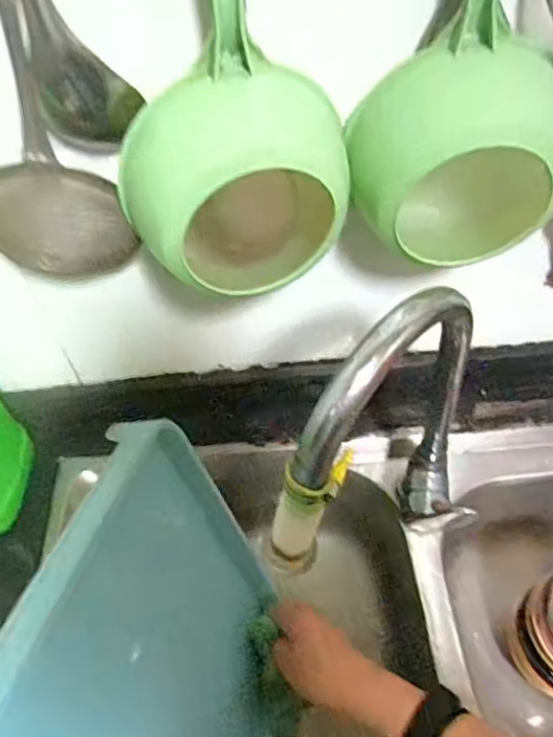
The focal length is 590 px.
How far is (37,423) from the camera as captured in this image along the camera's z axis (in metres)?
0.69

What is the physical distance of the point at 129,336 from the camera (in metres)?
0.64

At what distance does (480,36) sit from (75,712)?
0.49 meters

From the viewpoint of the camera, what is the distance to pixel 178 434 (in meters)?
0.52

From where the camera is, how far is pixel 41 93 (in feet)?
1.31

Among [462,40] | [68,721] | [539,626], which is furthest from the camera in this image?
[539,626]

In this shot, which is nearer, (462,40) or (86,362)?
(462,40)

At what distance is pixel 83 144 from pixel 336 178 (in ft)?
0.68

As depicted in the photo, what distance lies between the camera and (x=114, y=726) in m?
0.38

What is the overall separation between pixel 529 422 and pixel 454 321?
0.33 m

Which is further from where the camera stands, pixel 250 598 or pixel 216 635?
pixel 250 598

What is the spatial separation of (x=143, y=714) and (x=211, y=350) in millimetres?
360

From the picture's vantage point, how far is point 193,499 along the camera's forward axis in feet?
1.75

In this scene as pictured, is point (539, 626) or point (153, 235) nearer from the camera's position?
point (153, 235)

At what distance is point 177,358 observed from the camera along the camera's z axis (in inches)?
25.95

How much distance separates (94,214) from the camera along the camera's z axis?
1.500 feet

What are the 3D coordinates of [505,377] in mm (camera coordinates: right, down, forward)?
(270, 11, 692)

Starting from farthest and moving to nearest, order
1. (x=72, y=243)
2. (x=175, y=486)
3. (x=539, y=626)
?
(x=539, y=626)
(x=175, y=486)
(x=72, y=243)

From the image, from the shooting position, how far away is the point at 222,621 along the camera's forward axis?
51.8 centimetres

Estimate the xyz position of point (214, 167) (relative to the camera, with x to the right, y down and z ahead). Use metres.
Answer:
(-0.040, -0.129, 0.378)

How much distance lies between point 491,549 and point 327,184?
0.53m

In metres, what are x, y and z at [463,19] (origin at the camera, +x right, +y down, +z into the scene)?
(0.119, -0.221, 0.372)

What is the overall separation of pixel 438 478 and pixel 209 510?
0.23 meters
